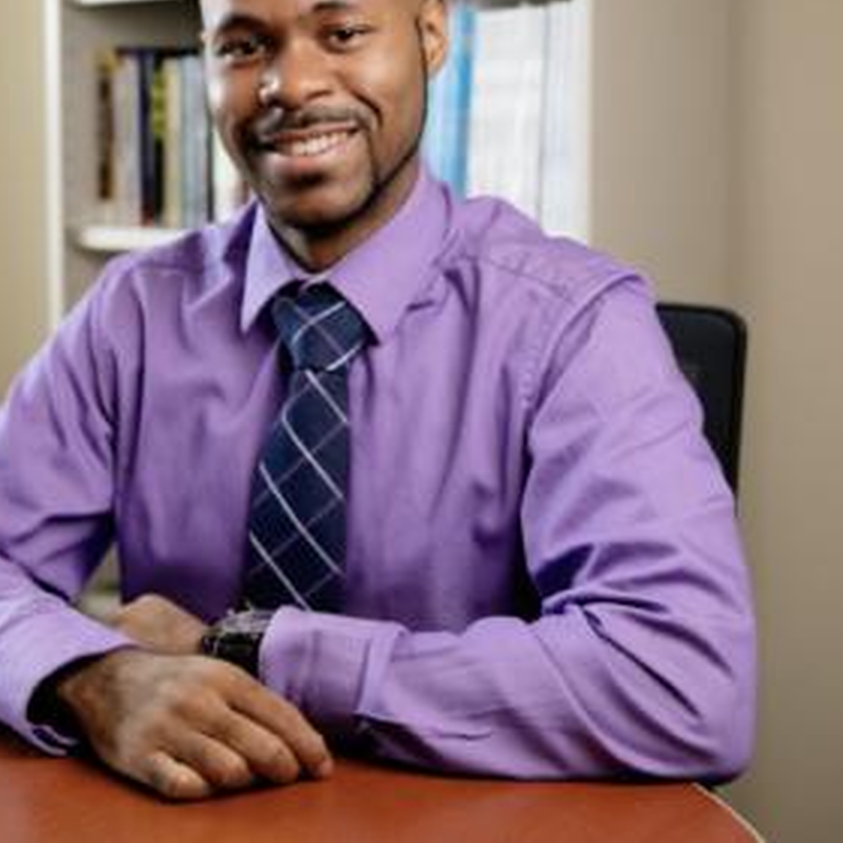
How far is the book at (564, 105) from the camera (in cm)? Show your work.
Edges: (564, 1), (564, 236)
True size ≈ 28.8 cm
Size in the image = 236 - 1 = 235 px
Focal length ≈ 1570 px
Depth = focal length * true size / size in the image = 1570 * 28.8 / 235 = 192.4 cm
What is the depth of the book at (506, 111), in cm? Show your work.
Edges: (527, 5), (518, 208)
True size ≈ 25.5 cm
Size in the image = sqrt((527 - 518)^2 + (208 - 5)^2) = 203 px
Depth = focal length * true size / size in the image = 1570 * 25.5 / 203 = 197.2 cm
